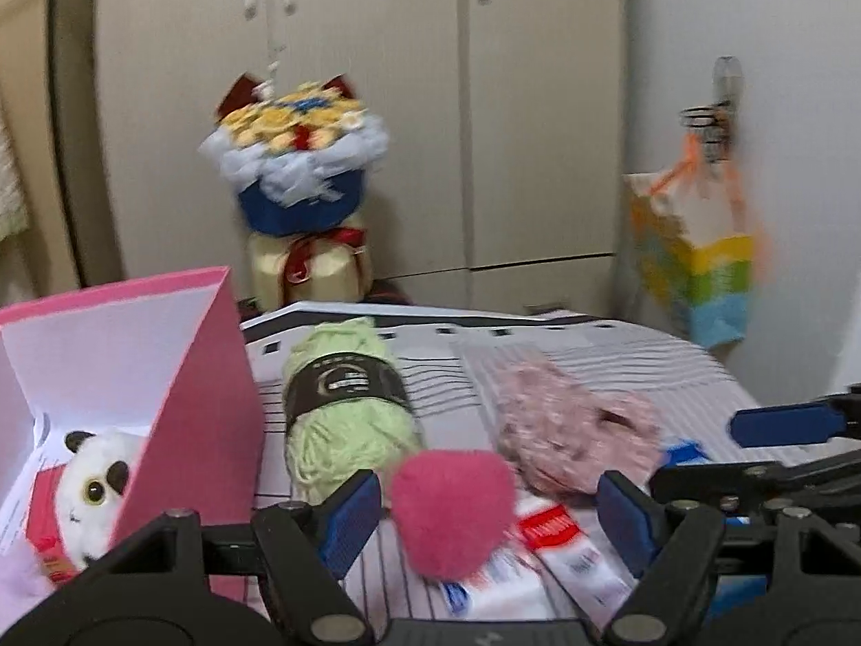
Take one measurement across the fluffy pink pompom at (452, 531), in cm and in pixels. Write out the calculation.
Physical span ≈ 5.9 cm
Endpoints: (452, 450), (452, 583)
Span in pixels = 583 - 450 = 133 px
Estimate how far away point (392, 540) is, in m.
0.252
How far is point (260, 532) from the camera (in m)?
0.089
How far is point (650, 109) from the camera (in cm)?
92.7
